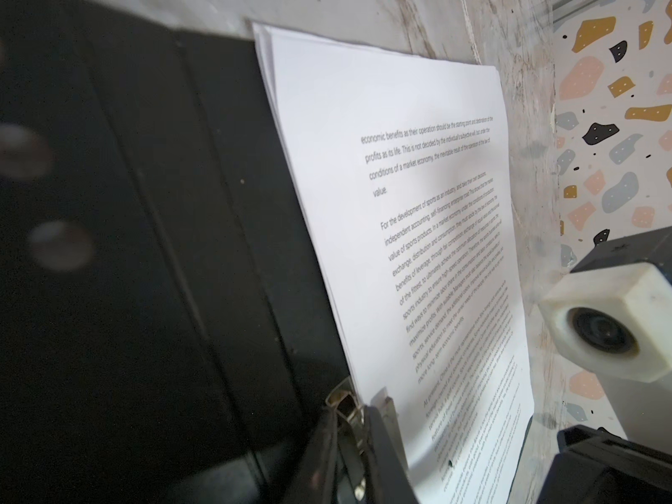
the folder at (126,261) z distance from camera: 60 mm
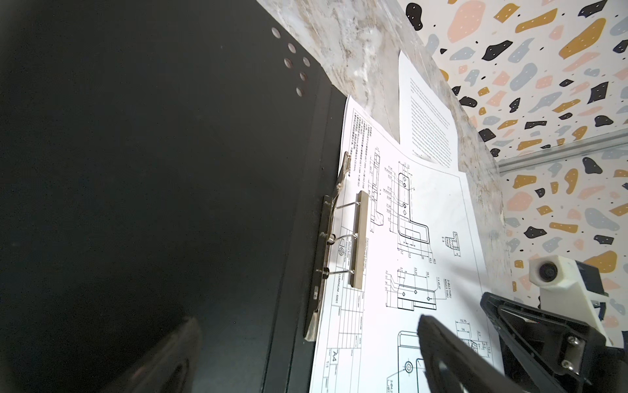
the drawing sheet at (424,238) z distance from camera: 278 mm
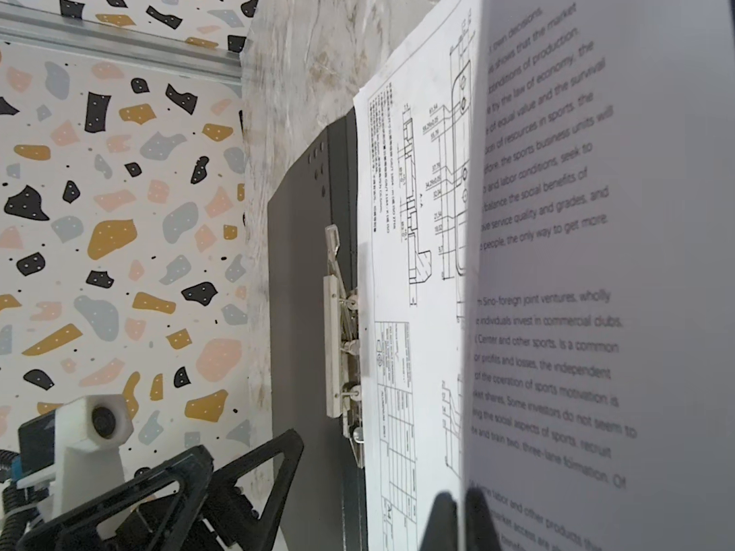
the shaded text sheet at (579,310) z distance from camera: 118 mm
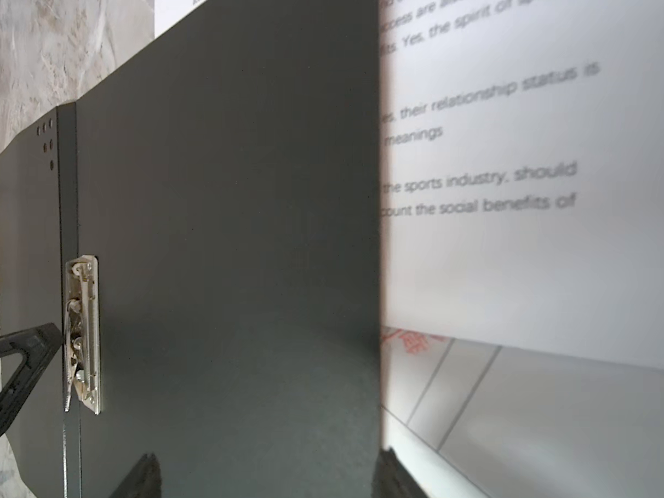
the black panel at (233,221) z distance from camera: 145 mm
